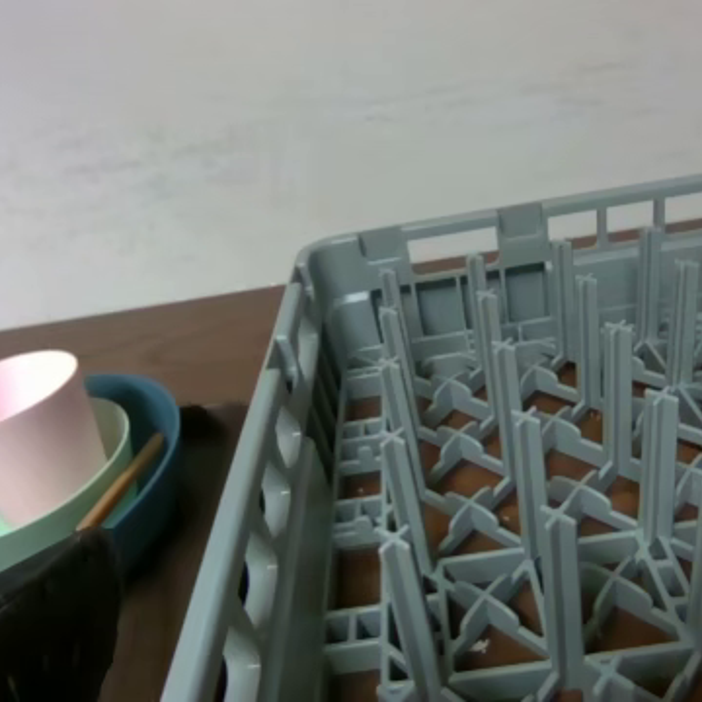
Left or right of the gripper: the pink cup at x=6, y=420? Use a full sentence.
Horizontally, the pink cup at x=6, y=420 is offset from the gripper to the left.
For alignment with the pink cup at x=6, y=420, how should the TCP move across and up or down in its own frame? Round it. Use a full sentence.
To center the pink cup at x=6, y=420 on the tool axis, the gripper moves 20cm left and 9cm down.
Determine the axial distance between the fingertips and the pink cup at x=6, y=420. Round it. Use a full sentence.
The gripper's remaining advance to be level with the pink cup at x=6, y=420 is 19cm.
